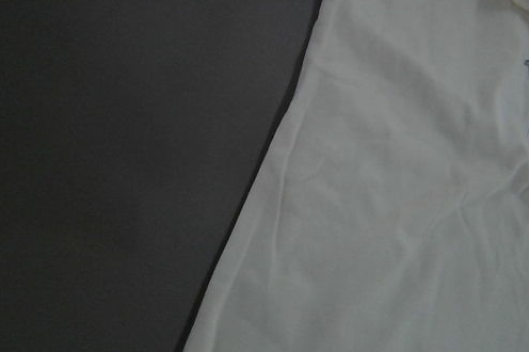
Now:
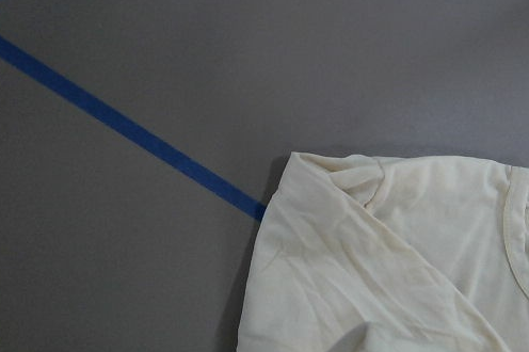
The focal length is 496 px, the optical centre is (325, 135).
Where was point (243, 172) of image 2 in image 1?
out of view
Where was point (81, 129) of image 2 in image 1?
out of view
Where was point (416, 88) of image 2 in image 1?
out of view
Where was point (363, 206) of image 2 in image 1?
out of view
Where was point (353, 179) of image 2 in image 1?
out of view
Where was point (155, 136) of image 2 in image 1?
out of view
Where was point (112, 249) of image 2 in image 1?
out of view
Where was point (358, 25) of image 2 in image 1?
out of view
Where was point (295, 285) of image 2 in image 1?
out of view
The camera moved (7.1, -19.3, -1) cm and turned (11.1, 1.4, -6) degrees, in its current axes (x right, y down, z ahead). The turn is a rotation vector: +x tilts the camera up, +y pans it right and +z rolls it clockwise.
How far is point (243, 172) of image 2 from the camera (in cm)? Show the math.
Match in image 1: out of view, so can't triangulate
Depth by eye ~ 31.1 cm
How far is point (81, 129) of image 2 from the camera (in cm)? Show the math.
Match in image 1: out of view, so can't triangulate
Depth by eye ~ 28.2 cm
